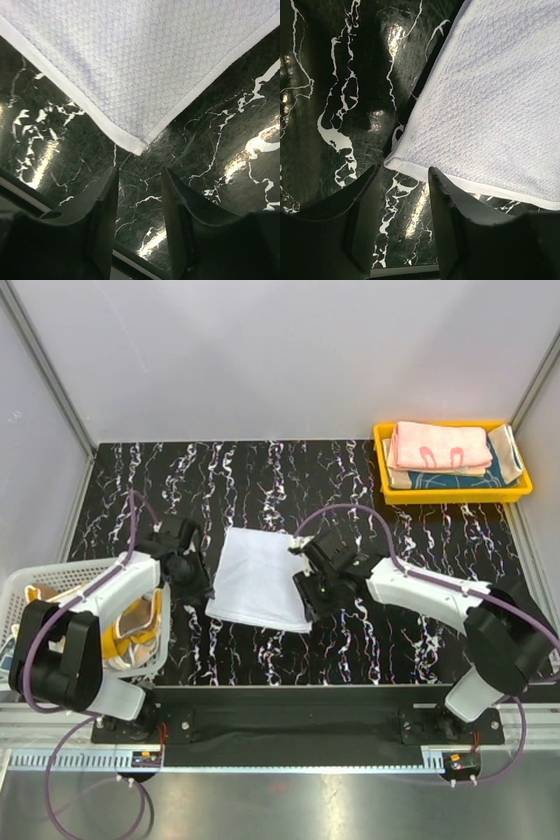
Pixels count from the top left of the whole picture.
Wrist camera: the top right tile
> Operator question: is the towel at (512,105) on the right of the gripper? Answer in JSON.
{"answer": true}
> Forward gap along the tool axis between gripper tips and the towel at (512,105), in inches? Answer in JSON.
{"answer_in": 2.3}
